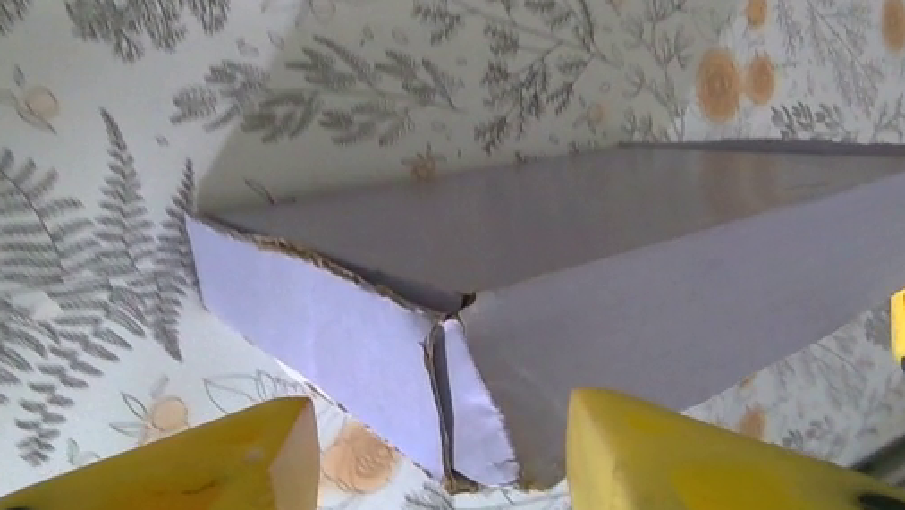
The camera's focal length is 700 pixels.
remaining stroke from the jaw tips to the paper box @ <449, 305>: 2.4 centimetres.
